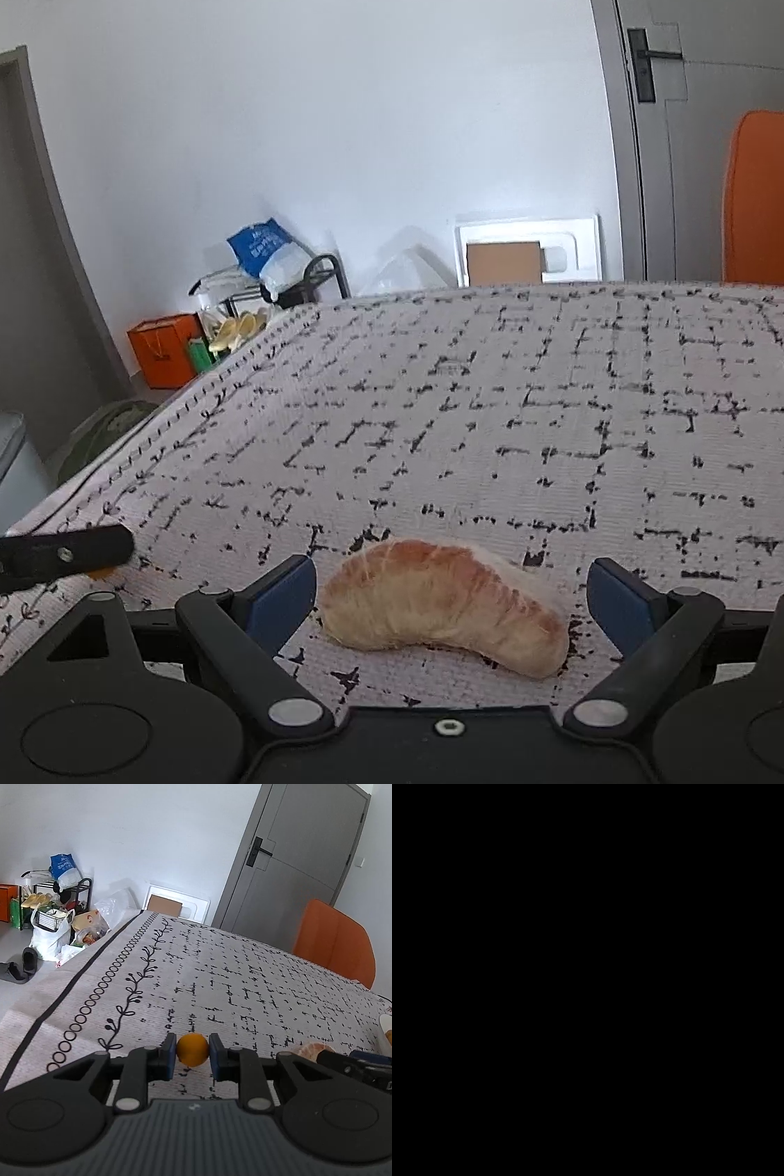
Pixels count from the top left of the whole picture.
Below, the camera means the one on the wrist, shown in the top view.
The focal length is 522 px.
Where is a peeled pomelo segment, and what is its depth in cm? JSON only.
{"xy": [446, 606], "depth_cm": 16.2}
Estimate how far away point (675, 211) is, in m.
1.335
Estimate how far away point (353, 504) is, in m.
0.223
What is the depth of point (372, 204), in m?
1.638
